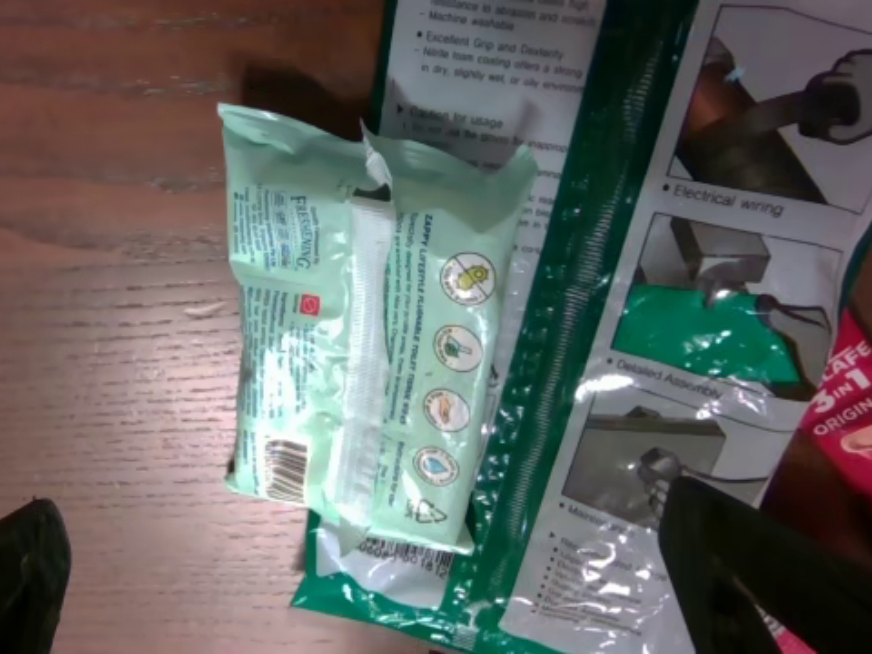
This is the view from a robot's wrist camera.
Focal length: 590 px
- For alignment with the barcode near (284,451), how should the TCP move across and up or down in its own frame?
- Left 2.0 cm; down 3.8 cm
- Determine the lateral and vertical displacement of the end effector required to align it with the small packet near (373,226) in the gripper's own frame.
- Right 0.5 cm; up 3.5 cm
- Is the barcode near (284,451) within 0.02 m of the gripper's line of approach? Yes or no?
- No
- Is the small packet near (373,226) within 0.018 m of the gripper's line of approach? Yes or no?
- No
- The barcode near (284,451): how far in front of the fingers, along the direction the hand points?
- 7.4 cm
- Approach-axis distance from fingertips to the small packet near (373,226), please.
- 6.4 cm
